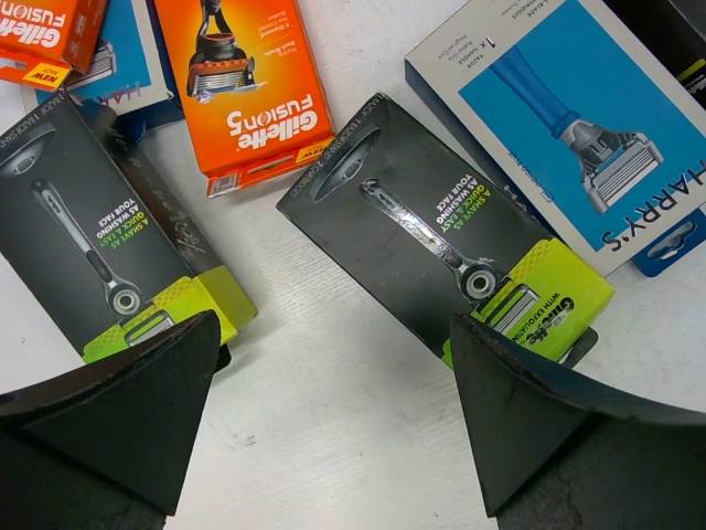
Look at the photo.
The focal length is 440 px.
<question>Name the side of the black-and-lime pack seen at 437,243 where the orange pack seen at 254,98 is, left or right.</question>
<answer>left</answer>
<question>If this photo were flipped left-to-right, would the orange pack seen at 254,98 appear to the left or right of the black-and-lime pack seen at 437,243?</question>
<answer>right</answer>
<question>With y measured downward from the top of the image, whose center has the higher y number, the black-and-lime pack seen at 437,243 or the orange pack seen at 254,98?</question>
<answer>the black-and-lime pack</answer>
